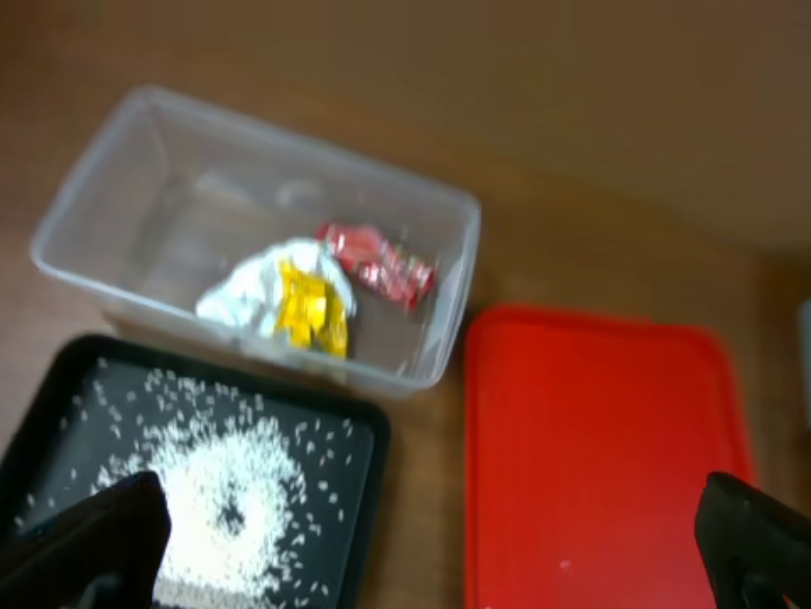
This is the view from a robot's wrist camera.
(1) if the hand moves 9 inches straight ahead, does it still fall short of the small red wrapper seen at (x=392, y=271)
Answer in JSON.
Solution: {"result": true}
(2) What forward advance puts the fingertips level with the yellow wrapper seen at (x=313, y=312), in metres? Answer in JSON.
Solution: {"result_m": 0.350}
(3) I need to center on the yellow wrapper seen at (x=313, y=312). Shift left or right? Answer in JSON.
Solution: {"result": "left"}
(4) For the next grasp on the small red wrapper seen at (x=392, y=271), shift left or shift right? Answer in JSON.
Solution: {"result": "left"}
